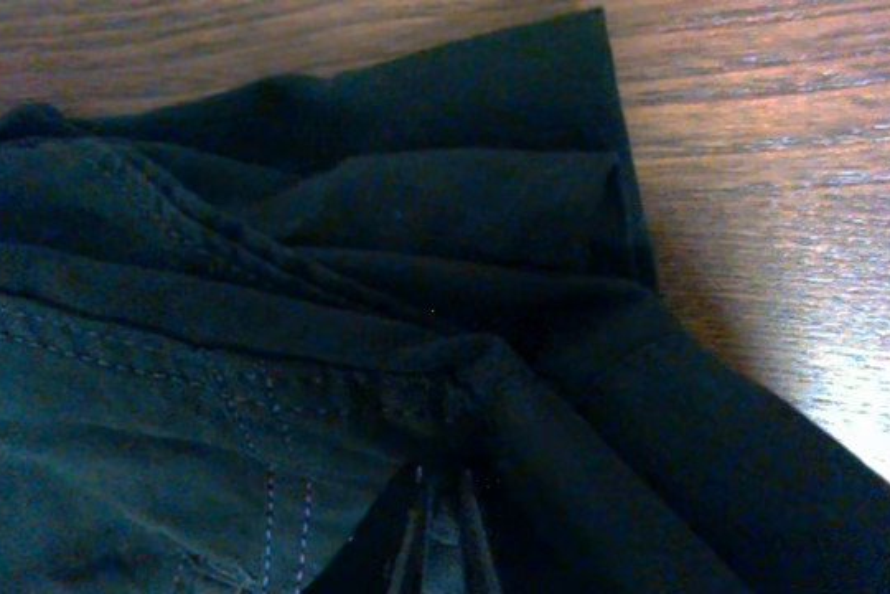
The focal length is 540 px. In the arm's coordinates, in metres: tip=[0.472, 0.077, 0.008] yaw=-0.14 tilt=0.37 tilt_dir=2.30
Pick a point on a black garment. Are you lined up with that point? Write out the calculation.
Black garment: pixel (313, 368)
Where the gripper would land: (463, 454)
Gap right in the image ≈ -0.031 m
Gap up in the image ≈ 0.017 m
Image right, in the arm's axes = (cos(yaw), sin(yaw)) = (cos(-0.14), sin(-0.14)) = (0.990, -0.140)
Image up, in the arm's axes = (-sin(yaw), cos(yaw)) = (0.140, 0.990)
Move = gap right × image right + gap up × image up = -0.031 × (0.990, -0.140) + 0.017 × (0.140, 0.990) = (-0.028, 0.021) m
New position = tip + move = (0.472, 0.077) + (-0.028, 0.021) = (0.444, 0.098) m
Distance to move = √((-0.028)² + 0.021²) = 0.035 m
Lined up (within 0.02 m)? 0.035 ≥ 0.02, so no
